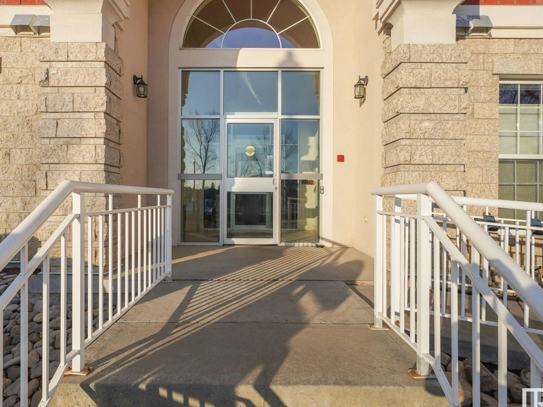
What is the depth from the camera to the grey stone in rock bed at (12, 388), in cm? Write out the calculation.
Edges: (18, 378), (18, 396)
True size across the line of sight ≈ 11.2 cm
Size in the image = 396 − 378 = 18 px
Focal length ≈ 320 px
Distance from the camera = focal length × true size ÷ size in the image = 320 × 11.2 ÷ 18 = 199.1 cm
